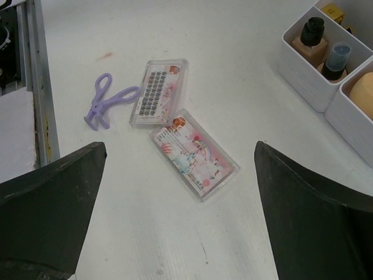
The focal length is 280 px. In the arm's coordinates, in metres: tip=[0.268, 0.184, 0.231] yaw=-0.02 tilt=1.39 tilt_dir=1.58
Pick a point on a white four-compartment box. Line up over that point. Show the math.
White four-compartment box: pixel (302, 79)
Where the gripper would land: (212, 217)
Offset right in the image ≈ 0.121 m
Offset up in the image ≈ 0.156 m
Image right, in the arm's axes = (cos(yaw), sin(yaw)) = (cos(-0.02), sin(-0.02)) = (1.000, -0.020)
Image up, in the arm's axes = (-sin(yaw), cos(yaw)) = (0.020, 1.000)
Move = offset right * image right + offset up * image up = 0.121 * (1.000, -0.020) + 0.156 * (0.020, 1.000) = (0.124, 0.154) m
Target = tip + move = (0.268, 0.184) + (0.124, 0.154) = (0.392, 0.338) m
Distance to move = sqrt(0.124^2 + 0.154^2) = 0.198 m
Lined up already (within 0.02 m)? 0.198 >= 0.02, so no
